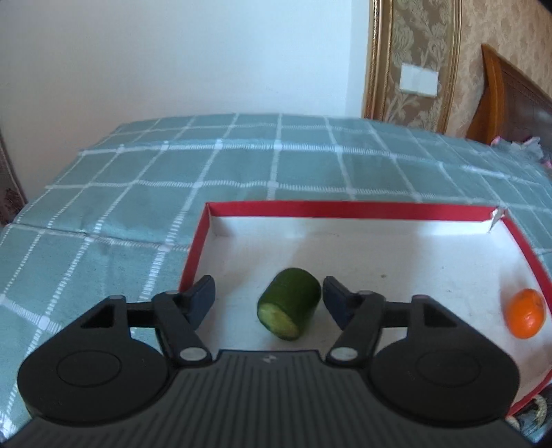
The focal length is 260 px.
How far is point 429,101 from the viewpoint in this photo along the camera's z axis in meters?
0.68

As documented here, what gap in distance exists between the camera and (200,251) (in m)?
0.17

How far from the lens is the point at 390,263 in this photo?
19.0 centimetres

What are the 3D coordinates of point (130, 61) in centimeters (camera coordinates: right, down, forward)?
(-37.4, -42.4, 52.6)

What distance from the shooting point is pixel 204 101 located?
0.65 meters

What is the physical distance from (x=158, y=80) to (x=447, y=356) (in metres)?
0.76

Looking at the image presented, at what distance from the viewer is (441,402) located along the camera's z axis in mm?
35

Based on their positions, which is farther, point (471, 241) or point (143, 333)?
point (471, 241)

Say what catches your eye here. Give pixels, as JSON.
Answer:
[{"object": "orange", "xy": [525, 313]}]

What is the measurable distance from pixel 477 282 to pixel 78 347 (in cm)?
27.0

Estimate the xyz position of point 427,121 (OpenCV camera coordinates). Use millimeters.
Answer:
(554, -335, 725)

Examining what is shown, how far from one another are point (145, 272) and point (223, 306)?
76mm

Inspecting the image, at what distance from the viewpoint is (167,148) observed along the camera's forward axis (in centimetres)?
37.1

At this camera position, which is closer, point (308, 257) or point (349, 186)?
point (308, 257)

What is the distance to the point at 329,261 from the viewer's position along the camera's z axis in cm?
19.3

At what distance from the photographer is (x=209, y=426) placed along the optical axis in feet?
0.12

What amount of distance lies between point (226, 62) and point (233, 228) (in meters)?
0.58
